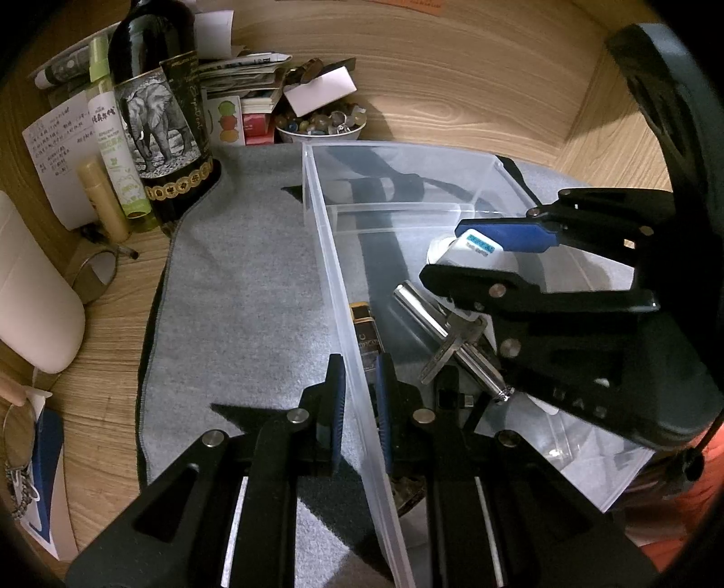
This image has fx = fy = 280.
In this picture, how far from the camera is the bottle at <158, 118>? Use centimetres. 12.5 centimetres
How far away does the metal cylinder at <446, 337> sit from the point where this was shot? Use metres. 0.165 metres
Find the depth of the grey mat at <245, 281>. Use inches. 7.5 inches
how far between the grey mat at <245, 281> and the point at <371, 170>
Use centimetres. 12.4 centimetres
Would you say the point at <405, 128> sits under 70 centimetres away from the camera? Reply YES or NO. YES
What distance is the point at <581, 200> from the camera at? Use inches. 4.2 inches
